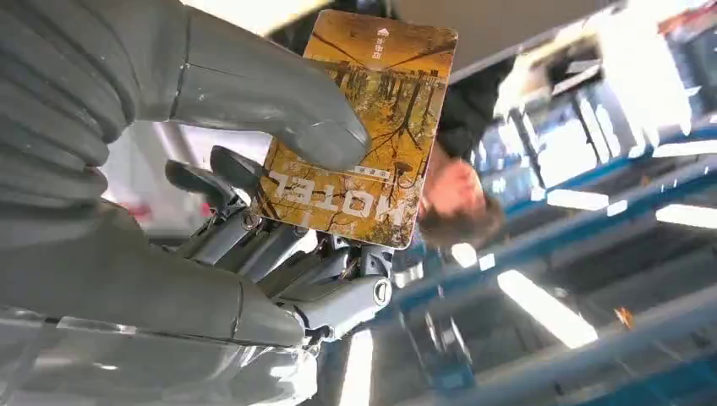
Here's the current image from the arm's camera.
**Question:** Distance, point <664, 334> to point <541, 387> (meters)?
**Answer:** about 0.80 m

**Question:** What's the distance from my viewpoint to point <654, 190> (meters)?
**Answer:** about 4.07 m

**Question:** How far back from the lens is point <541, 387> (meters)?
**Answer:** about 2.26 m

**Question:** Which one is farther, camera-wise: point <459, 365> or point <495, 260>?
**Answer:** point <495, 260>

**Question:** Can you tell me whether point <664, 334> or point <166, 200> is closer to the camera?
**Answer:** point <166, 200>

**Question:** Please report the distance between the lens and point <450, 23>. [meters]
**Answer:** about 0.37 m

